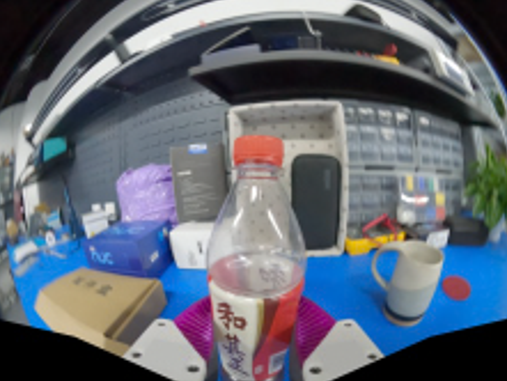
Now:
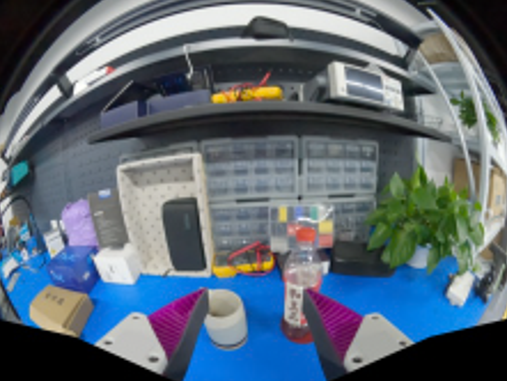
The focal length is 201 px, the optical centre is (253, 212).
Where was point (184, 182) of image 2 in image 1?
[312, 140]
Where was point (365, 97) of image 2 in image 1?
[458, 81]
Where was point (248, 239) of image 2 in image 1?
[374, 213]
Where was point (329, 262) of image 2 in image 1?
[448, 232]
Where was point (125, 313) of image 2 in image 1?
hidden
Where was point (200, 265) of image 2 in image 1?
[331, 239]
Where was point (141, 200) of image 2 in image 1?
hidden
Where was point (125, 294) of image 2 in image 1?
hidden
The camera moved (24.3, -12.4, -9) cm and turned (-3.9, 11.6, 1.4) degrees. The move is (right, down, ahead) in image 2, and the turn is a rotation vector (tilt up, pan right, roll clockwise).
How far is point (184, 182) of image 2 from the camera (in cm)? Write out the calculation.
In image 1: (312, 140)
Lens distortion: too large to triangulate
Depth by eye: about 54.7 cm
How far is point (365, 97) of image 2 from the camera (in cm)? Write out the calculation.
In image 1: (458, 81)
Lens distortion: too large to triangulate
Depth by eye: about 33.2 cm
